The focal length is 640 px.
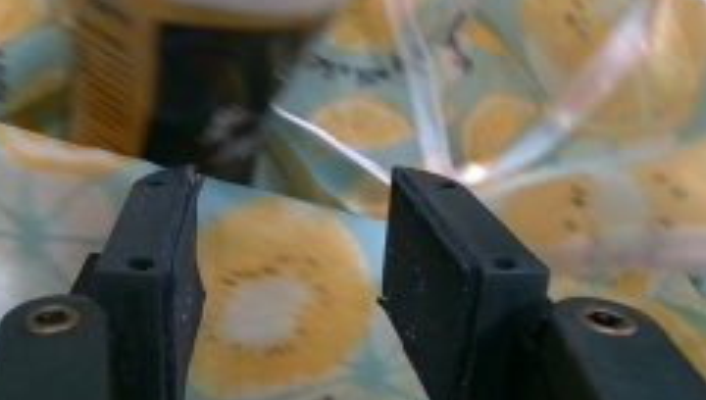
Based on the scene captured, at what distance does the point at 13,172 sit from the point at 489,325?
10.0cm

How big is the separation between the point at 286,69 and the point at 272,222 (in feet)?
0.108

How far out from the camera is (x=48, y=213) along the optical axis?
0.122 m

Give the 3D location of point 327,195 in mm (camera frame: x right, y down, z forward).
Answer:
(-8, -1, 193)

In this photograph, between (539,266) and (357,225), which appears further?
(357,225)

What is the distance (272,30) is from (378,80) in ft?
0.333

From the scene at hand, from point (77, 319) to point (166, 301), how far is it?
1.1 cm

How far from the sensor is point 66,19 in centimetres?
11.9

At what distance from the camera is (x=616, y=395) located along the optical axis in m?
0.066

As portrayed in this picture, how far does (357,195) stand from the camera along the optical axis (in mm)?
194

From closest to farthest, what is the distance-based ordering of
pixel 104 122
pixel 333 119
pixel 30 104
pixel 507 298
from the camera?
pixel 507 298
pixel 104 122
pixel 30 104
pixel 333 119

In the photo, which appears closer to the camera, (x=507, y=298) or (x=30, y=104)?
(x=507, y=298)

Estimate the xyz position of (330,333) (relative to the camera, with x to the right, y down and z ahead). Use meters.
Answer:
(-0.005, 0.031, 0.146)

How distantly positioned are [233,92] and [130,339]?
2.62 inches

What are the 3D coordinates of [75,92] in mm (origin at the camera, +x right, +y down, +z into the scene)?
(-62, -24, 136)

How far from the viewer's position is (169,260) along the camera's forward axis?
0.078 m

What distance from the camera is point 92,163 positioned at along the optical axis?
0.407 feet

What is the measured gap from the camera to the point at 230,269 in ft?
0.453

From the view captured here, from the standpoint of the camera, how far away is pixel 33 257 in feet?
0.402

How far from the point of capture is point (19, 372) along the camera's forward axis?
0.059 metres

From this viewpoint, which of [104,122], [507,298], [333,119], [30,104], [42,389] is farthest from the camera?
[333,119]
